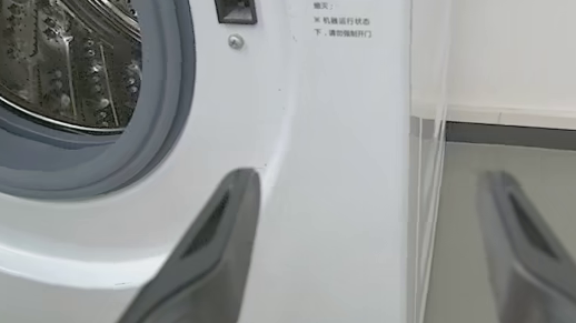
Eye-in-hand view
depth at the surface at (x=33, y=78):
61 centimetres
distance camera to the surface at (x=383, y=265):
37 centimetres
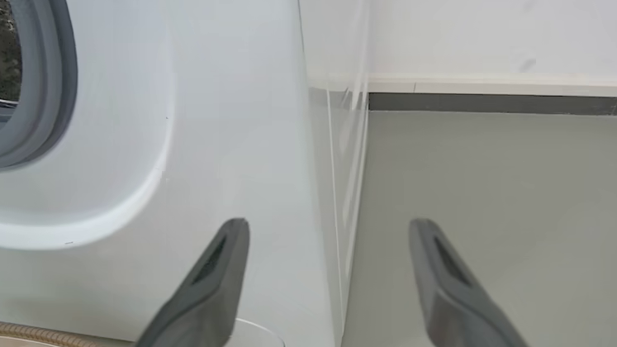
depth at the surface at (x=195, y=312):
8 centimetres
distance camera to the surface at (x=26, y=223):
38 centimetres
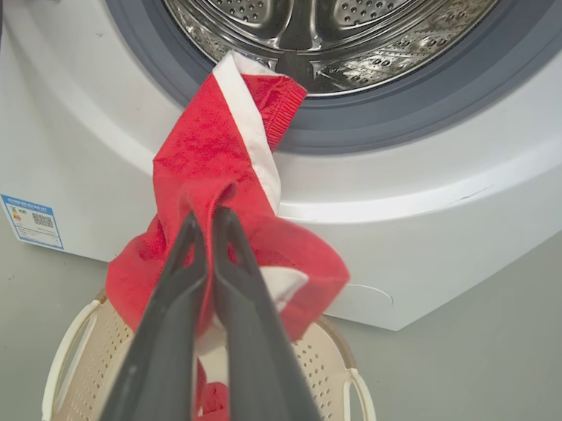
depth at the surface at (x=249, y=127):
29 centimetres
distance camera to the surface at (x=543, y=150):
33 centimetres
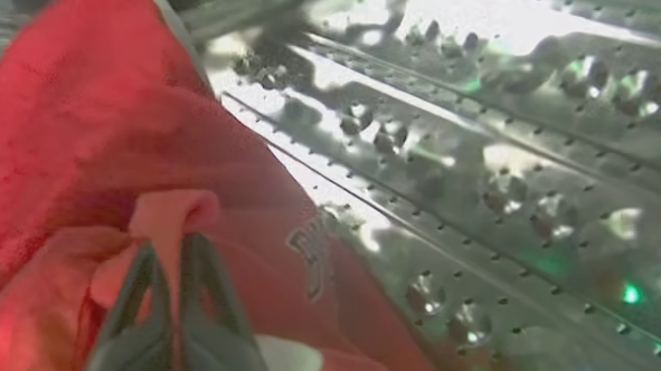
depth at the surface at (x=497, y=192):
20 centimetres
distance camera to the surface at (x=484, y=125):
21 centimetres
